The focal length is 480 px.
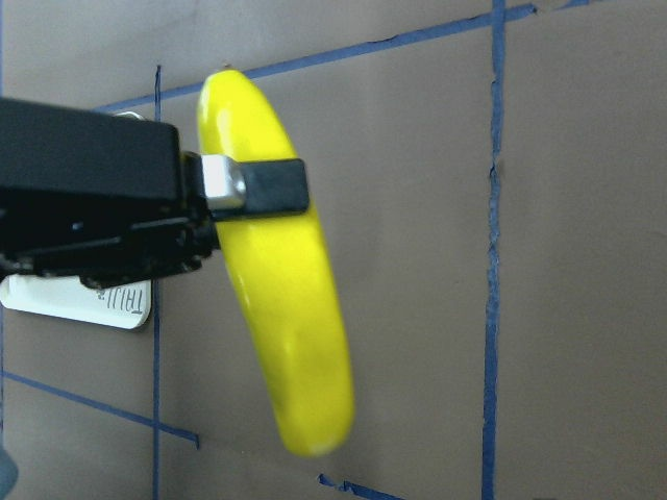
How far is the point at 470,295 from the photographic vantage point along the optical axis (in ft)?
1.246

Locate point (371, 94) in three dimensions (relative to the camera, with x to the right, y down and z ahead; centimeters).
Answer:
(3.2, -13.6, 42.5)

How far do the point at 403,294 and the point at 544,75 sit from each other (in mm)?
199

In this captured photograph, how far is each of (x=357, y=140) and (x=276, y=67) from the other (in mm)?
125

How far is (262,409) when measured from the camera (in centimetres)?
49.6

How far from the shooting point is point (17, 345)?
2.526ft

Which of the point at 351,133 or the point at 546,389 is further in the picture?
the point at 351,133

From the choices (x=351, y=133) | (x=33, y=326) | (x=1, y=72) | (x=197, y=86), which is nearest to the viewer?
(x=351, y=133)

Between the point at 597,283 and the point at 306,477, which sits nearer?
the point at 597,283

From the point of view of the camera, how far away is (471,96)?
37.8 cm

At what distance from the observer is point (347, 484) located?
1.448 feet

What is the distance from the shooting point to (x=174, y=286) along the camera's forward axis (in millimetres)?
567

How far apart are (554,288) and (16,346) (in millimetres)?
805

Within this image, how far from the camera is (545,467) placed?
0.351 metres

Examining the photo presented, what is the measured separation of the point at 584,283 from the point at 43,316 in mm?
731

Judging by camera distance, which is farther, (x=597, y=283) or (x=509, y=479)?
(x=509, y=479)

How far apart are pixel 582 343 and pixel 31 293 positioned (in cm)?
75.4

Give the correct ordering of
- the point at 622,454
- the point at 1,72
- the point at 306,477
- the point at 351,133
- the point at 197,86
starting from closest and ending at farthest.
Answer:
1. the point at 622,454
2. the point at 351,133
3. the point at 306,477
4. the point at 197,86
5. the point at 1,72

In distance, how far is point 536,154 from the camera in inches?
13.89

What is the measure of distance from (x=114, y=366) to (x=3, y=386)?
0.318 meters

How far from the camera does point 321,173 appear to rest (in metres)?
0.455

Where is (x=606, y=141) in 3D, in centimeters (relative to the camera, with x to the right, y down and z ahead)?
(18.6, -7.3, 32.9)

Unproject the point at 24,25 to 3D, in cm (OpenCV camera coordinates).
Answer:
(-48.6, -34.9, 75.0)
